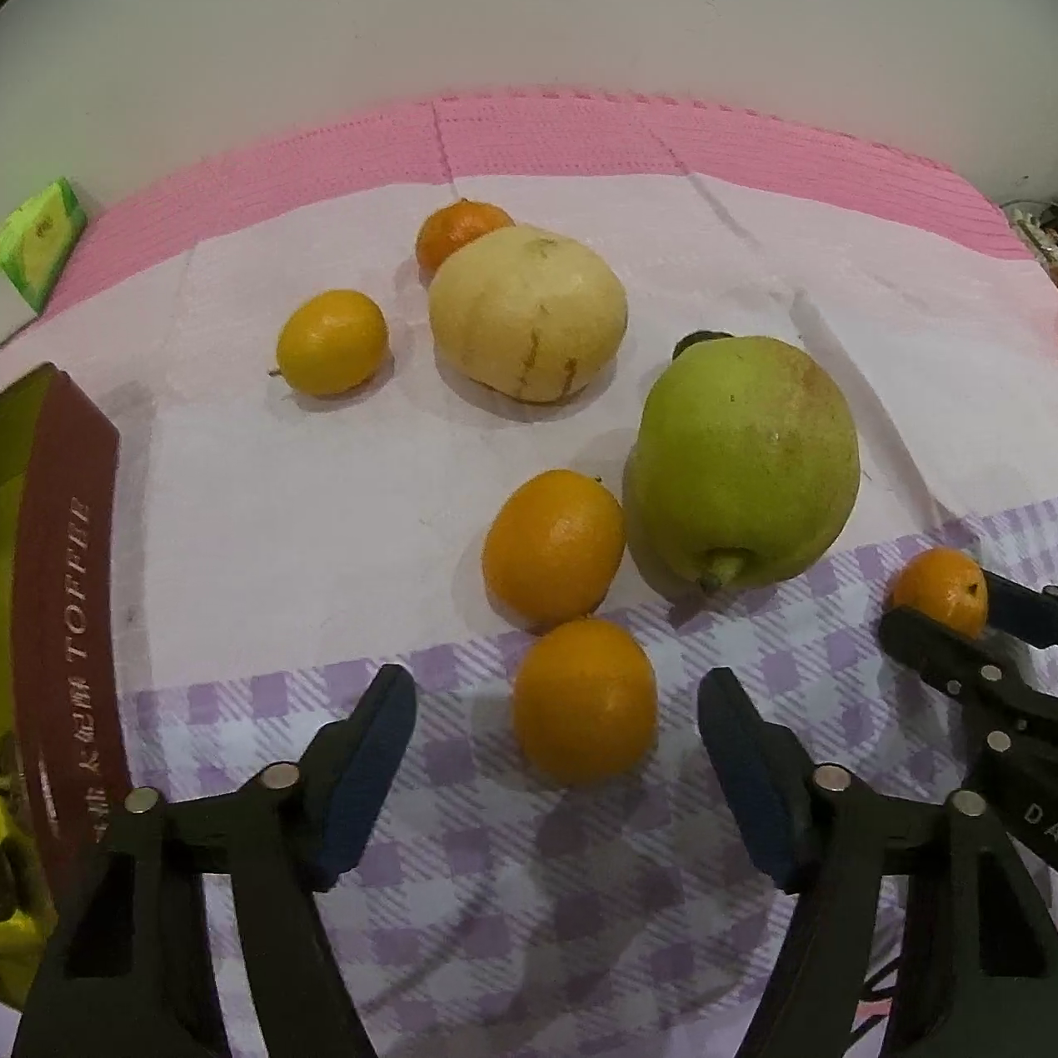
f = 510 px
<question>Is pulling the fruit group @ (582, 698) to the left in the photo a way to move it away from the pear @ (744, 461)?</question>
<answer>Yes</answer>
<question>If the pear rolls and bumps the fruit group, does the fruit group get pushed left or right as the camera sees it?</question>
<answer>Left</answer>
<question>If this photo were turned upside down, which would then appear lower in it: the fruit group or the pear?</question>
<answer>The pear</answer>
